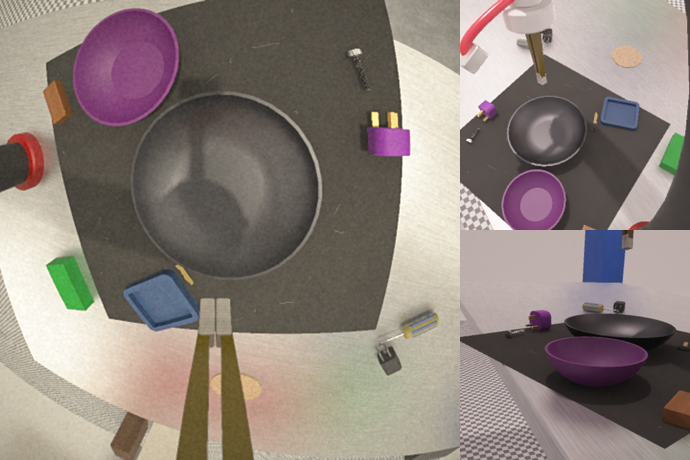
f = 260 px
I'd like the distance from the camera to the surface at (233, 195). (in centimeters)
The estimated depth of the surface at (233, 195) from the camera is 27.5cm.
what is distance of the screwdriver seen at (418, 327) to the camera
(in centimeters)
The depth of the screwdriver seen at (418, 327) is 28.1cm.
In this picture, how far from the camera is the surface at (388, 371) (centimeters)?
The surface at (388, 371) is at a depth of 31.1cm.
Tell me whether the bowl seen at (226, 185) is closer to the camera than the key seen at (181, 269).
Yep
